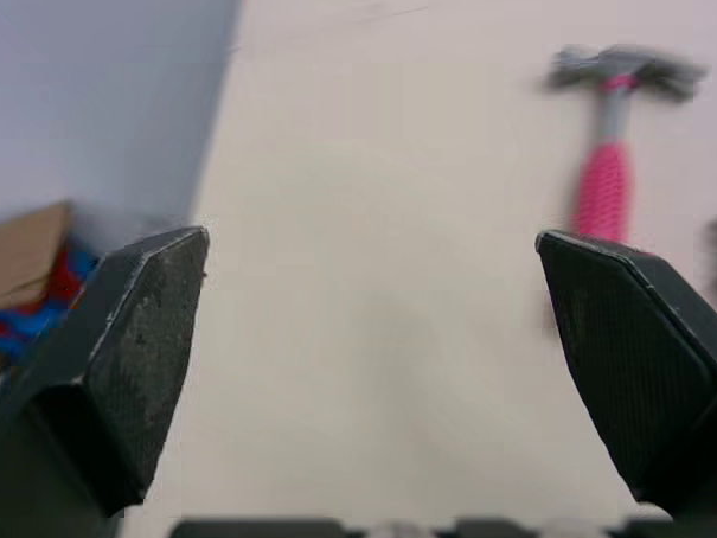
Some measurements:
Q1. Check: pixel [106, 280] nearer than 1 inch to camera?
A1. no

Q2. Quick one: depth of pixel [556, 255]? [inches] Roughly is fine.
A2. 4 inches

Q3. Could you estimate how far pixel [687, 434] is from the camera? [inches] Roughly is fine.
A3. 2 inches

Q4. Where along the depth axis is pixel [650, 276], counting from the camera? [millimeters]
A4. 68 millimeters

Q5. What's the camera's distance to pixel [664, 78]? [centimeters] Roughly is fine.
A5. 27 centimeters

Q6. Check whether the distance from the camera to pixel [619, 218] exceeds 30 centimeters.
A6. no

